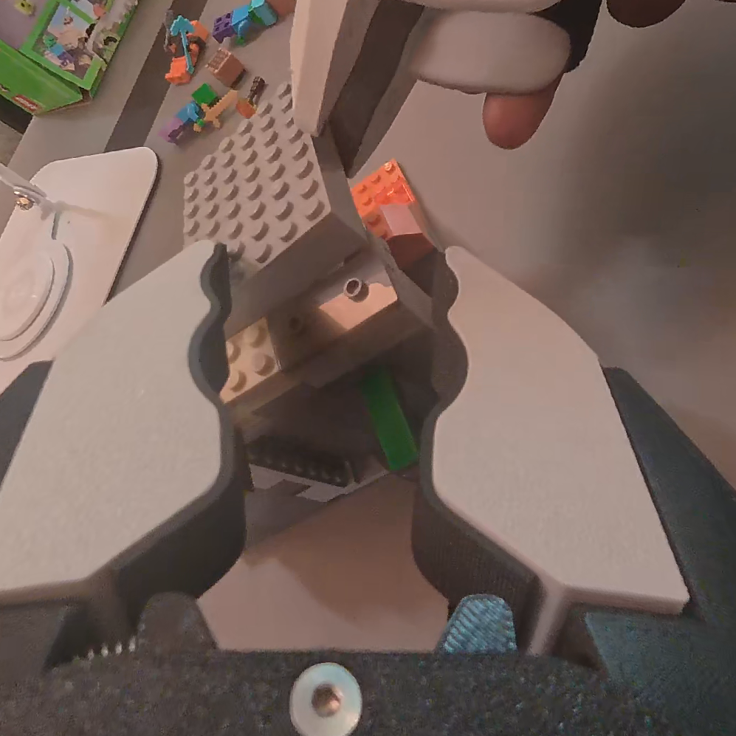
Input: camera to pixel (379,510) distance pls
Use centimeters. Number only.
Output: 22.1
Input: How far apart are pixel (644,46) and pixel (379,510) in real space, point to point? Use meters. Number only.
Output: 0.201
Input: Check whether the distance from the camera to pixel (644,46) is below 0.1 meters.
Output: no
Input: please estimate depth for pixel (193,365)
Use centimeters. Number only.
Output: 9.0
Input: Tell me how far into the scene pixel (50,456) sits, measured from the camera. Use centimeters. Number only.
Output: 7.5
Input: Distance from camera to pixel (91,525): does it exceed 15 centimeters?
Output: no
